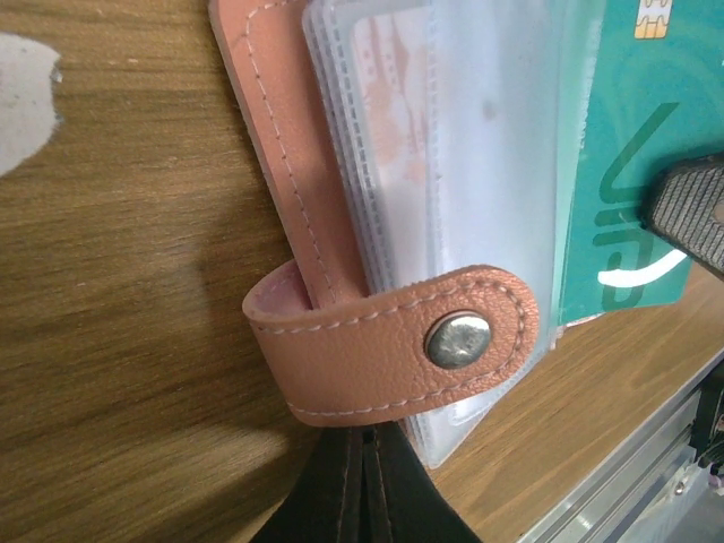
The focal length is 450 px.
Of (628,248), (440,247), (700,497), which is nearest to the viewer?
(440,247)

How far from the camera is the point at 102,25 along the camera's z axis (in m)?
0.055

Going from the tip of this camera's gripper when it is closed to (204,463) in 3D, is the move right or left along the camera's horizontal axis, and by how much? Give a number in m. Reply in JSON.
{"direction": "left", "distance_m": 0.029}

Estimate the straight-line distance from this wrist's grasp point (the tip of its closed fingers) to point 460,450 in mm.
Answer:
46

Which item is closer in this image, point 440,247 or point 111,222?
point 111,222

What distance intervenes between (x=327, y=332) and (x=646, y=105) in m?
0.097

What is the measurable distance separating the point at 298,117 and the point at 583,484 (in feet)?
0.674

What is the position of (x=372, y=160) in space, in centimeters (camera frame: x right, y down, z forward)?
(0.2, -1.8, 6.9)

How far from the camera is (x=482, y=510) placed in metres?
0.145

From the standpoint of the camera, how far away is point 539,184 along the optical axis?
98 millimetres

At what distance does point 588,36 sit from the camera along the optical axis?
0.093 m

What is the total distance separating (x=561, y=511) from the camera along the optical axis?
7.41 inches

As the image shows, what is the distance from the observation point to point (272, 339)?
63 millimetres

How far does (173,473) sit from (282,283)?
0.038 metres

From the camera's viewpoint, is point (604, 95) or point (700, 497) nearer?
point (604, 95)

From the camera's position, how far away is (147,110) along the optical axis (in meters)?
0.060

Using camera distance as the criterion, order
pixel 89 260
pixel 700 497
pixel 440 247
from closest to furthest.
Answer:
pixel 89 260, pixel 440 247, pixel 700 497

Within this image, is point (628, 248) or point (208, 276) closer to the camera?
point (208, 276)

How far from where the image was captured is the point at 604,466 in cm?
20.7

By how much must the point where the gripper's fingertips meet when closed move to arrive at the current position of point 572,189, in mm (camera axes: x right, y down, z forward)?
(51, -55, 12)

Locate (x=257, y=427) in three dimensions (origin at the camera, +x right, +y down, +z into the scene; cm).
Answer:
(-1.9, 2.8, 8.4)

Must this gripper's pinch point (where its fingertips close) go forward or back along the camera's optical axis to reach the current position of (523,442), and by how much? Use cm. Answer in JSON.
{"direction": "forward", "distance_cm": 5.5}

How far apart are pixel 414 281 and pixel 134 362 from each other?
0.048 m

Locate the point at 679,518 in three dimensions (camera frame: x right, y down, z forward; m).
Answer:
(0.227, 0.173, 0.314)

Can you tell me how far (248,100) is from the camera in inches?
2.46

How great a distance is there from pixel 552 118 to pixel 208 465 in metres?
0.098

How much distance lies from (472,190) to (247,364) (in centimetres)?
5.2
